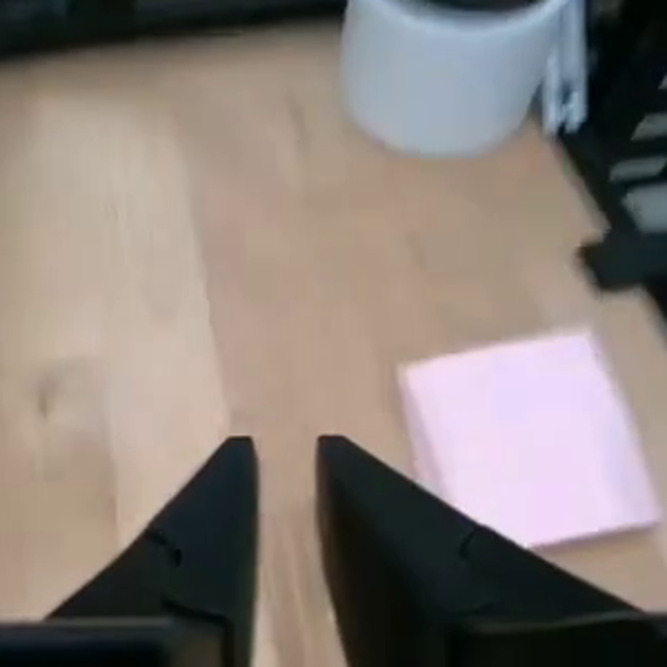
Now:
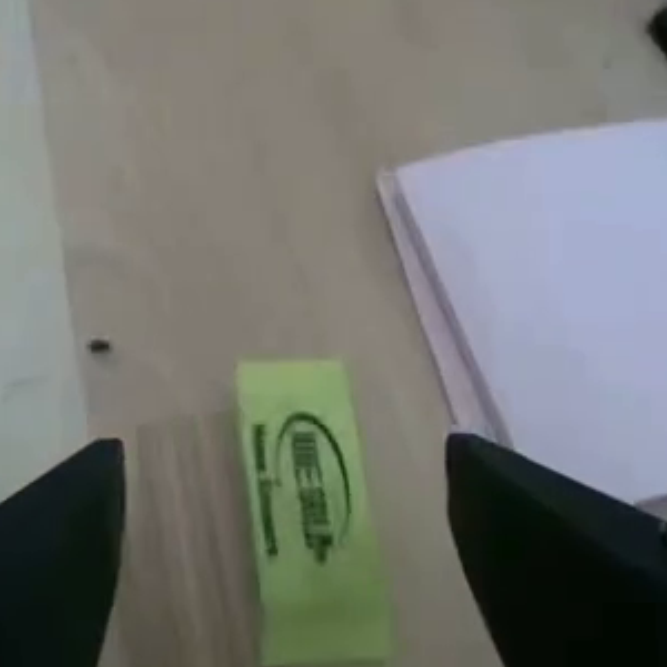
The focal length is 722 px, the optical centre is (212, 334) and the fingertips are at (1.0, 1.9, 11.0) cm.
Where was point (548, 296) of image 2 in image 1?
[484, 445]
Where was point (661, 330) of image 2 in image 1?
[544, 461]
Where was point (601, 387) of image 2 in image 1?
[507, 493]
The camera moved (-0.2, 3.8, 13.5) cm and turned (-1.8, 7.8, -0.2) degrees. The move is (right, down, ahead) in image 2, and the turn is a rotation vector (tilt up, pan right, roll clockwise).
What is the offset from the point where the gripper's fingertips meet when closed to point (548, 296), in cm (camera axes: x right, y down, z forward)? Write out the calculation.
Same point in image 1: (484, 445)
Lens distortion: small
With the camera's turn undone = (484, 445) rotated by (1.8, -7.8, 0.2) degrees = (375, 419)
Shift in x = 375 - 548 = -173 px
Pixels from centre = 375 - 212 = 163 px
Depth = (focal length * move right - pixels from centre * move ahead) / shift = (722 * (-0.2) - 163 * 13.5) / (-173) = (-144.4 - 2200.5) / (-173) = -2344.9 / (-173) = 13.6 cm
Right of the camera = (x - centre x) * depth / focal length = (548 - 212) * 13.6 / 722 = 6.3 cm
Down from the camera = (y - centre y) * depth / focal length = (296 - 334) * 13.6 / 722 = -0.7 cm
Offset = (right, down, depth) - fingertips = (6.3, -0.7, 13.6) - (1.0, 1.9, 11.0) = (5.3, -2.6, 2.6) cm
Would closing now pinch that exact spot? no
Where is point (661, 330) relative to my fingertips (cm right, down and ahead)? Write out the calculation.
Same point in image 1: (544, 461)
Lens distortion: small
With the camera's turn undone = (544, 461) rotated by (1.8, -7.8, 0.2) degrees = (430, 433)
Shift in x = 430 - 661 = -231 px
Pixels from centre = 430 - 212 = 218 px
Depth = (focal length * move right - pixels from centre * move ahead) / shift = (722 * (-0.2) - 218 * 13.5) / (-231) = (-144.4 - 2943) / (-231) = -3087.4 / (-231) = 13.4 cm
Right of the camera = (x - centre x) * depth / focal length = (661 - 212) * 13.4 / 722 = 8.3 cm
Down from the camera = (y - centre y) * depth / focal length = (330 - 334) * 13.4 / 722 = -0.1 cm
Offset = (right, down, depth) - fingertips = (8.3, -0.1, 13.4) - (1.0, 1.9, 11.0) = (7.3, -2.0, 2.4) cm
Would closing now pinch that exact spot? no
